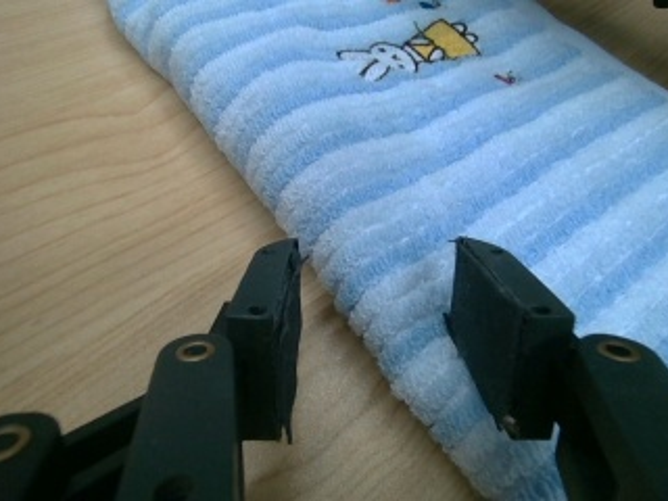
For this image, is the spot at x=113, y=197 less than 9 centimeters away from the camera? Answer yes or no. No
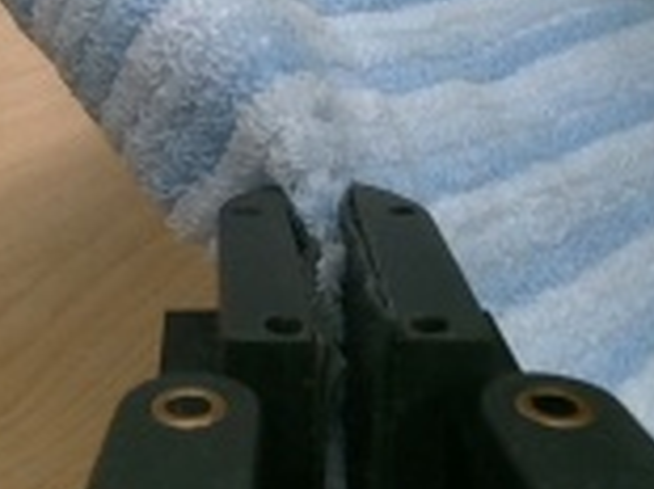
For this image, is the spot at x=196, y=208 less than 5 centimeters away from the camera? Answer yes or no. No
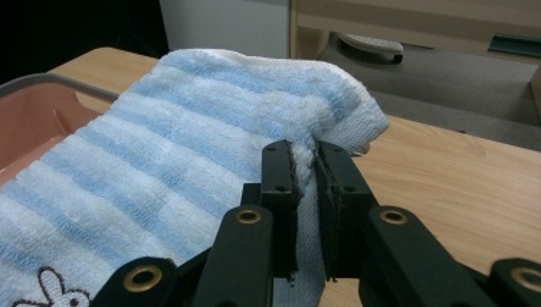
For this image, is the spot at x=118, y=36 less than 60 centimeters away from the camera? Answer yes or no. No
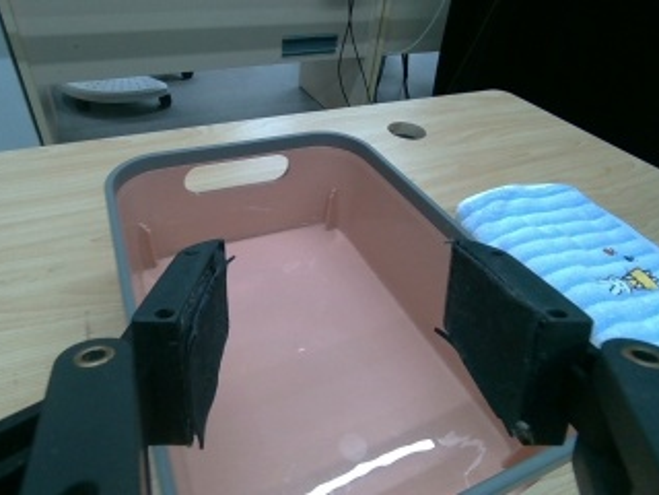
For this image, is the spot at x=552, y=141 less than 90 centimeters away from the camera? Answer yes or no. Yes
